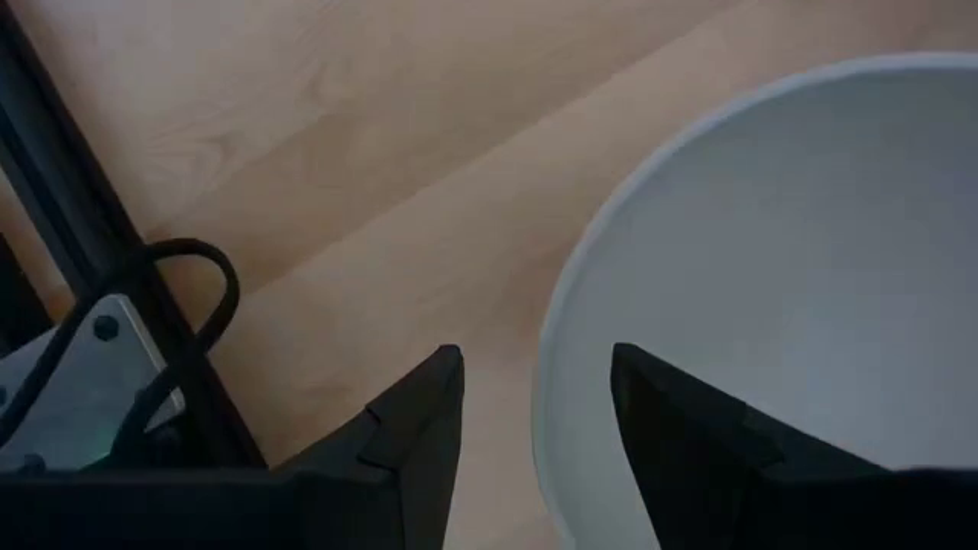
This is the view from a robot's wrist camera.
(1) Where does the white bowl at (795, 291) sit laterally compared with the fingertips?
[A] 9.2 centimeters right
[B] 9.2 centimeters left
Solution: [A] 9.2 centimeters right
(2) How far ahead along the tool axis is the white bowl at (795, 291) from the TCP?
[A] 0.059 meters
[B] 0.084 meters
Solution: [A] 0.059 meters
